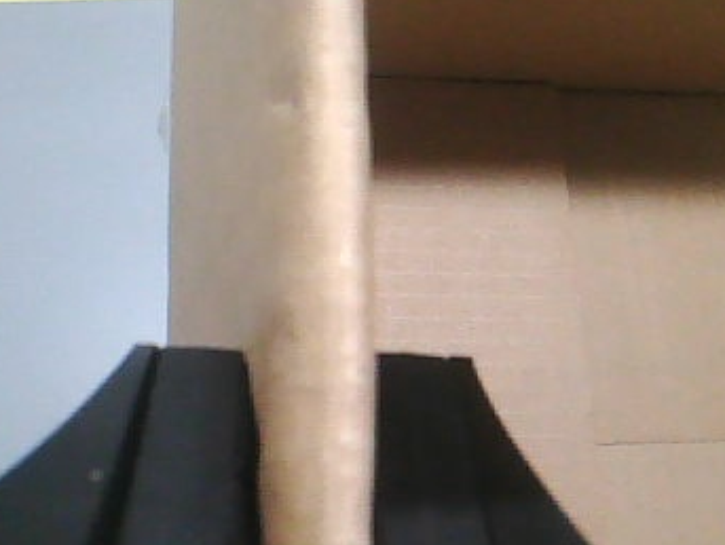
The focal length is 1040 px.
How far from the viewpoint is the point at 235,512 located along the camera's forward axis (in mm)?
86

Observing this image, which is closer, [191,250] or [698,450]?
[191,250]

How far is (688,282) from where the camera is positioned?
0.364m

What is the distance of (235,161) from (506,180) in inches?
9.55

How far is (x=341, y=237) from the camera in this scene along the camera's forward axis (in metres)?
0.096

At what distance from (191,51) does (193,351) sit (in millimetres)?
102

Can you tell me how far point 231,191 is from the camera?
0.429 feet

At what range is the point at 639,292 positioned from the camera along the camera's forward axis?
359 millimetres

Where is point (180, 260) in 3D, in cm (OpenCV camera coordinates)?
(-3.5, -0.2, 19.9)

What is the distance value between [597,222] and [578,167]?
2.1 cm

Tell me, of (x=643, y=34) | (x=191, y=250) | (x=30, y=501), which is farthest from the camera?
(x=643, y=34)

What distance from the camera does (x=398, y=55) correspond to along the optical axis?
333mm

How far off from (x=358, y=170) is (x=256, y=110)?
0.071 ft

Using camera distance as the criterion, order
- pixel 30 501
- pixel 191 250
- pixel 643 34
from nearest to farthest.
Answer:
1. pixel 30 501
2. pixel 191 250
3. pixel 643 34

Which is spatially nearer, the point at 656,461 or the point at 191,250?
the point at 191,250

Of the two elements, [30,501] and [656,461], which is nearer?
[30,501]

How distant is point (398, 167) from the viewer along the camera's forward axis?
1.153 ft

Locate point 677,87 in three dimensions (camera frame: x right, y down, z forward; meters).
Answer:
(0.112, -0.066, 0.378)

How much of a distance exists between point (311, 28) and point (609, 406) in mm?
262

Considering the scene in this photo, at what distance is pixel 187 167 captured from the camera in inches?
7.73

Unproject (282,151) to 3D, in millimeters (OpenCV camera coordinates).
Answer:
(-8, -12, 106)

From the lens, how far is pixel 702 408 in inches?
13.83

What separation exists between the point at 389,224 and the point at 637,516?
11.7cm
